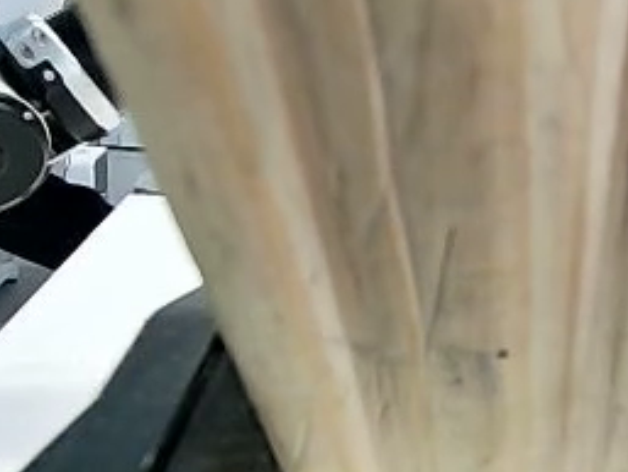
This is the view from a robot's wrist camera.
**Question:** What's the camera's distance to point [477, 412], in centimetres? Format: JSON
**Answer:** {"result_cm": 6.3}

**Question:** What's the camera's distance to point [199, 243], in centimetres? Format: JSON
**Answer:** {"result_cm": 6.2}

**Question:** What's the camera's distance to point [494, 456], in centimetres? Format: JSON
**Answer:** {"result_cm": 6.6}

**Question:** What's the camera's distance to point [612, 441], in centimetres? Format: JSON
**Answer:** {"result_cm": 6.5}

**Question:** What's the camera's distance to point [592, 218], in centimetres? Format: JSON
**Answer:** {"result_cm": 5.3}

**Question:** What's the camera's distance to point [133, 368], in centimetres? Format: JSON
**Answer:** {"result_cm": 7.0}

